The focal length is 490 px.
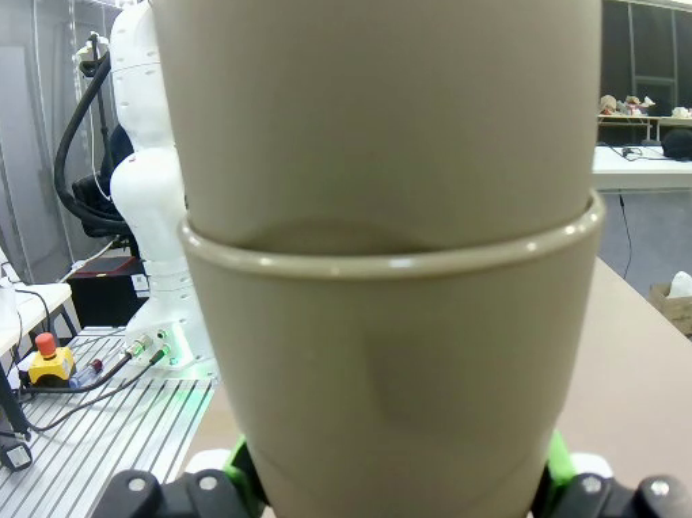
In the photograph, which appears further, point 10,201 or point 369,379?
point 10,201

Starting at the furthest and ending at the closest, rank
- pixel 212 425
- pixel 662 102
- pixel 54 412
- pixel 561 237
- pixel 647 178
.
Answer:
1. pixel 662 102
2. pixel 647 178
3. pixel 54 412
4. pixel 212 425
5. pixel 561 237

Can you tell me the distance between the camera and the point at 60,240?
4.153 m

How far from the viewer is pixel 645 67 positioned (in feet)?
16.708

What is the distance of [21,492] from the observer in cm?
54.2

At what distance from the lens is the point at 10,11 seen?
2.996m

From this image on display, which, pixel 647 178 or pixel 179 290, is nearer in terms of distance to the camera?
pixel 179 290

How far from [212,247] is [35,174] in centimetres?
465.1

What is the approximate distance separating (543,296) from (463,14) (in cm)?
3.8

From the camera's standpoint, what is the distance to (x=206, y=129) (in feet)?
0.201

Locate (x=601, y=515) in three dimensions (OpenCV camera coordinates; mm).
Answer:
(50, 51, 77)

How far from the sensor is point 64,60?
396.6cm

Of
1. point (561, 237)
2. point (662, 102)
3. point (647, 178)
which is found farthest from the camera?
point (662, 102)

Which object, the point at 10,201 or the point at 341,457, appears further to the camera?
the point at 10,201

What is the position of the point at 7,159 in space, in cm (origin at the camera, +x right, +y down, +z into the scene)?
(-282.6, -82.3, 328.8)

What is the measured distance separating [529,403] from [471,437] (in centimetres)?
1.1

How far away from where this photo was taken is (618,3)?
4887 millimetres

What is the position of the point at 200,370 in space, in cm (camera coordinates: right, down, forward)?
(-26.6, 20.3, 84.0)

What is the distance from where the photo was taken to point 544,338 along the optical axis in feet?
0.218

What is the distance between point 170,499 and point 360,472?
0.141 ft

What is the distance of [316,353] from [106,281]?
2.483 meters

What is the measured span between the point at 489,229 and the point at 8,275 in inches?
49.79

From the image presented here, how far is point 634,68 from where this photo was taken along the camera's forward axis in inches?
203.24
